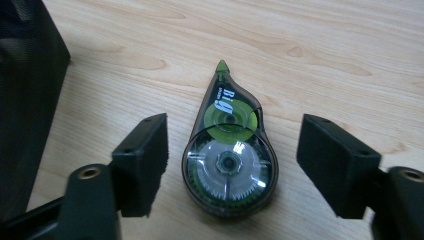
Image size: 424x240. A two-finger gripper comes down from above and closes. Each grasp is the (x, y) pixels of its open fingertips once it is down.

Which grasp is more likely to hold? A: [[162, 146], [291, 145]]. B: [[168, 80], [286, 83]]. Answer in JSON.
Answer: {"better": "A", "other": "off_balance"}

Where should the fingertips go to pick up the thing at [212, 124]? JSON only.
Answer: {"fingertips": [[172, 130], [279, 126]]}

